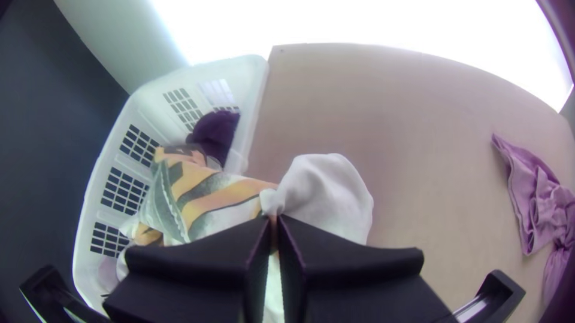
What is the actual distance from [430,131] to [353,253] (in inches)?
10.39

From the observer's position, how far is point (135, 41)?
59.2 cm

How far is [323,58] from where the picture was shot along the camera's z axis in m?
0.321

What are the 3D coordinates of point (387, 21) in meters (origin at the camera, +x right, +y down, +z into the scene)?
(0.331, -0.417, 0.418)

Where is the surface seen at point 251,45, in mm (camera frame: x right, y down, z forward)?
(-72, -398, 602)

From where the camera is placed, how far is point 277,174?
24.1 centimetres

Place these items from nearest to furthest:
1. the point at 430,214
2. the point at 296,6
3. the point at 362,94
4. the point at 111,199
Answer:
the point at 430,214 < the point at 362,94 < the point at 111,199 < the point at 296,6

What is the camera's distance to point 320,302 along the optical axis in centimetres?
3.6

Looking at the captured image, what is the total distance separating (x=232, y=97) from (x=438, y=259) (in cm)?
46.9

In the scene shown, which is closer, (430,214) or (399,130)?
(430,214)

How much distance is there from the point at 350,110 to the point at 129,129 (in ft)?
1.716

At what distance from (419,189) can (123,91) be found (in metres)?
1.317

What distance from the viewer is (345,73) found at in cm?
29.4

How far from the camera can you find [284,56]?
346 millimetres

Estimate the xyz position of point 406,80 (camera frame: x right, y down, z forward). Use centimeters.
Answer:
(21.7, -13.8, 26.3)

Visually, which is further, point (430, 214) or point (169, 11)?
point (169, 11)

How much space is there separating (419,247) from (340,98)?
219 mm

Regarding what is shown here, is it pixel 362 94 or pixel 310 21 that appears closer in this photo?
pixel 362 94

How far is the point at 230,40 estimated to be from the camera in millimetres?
591

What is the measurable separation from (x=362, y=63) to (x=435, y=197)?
24.4 centimetres

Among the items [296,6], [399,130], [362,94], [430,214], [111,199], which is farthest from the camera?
[296,6]

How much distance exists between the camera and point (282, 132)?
268mm

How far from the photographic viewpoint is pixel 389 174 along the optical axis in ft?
0.686
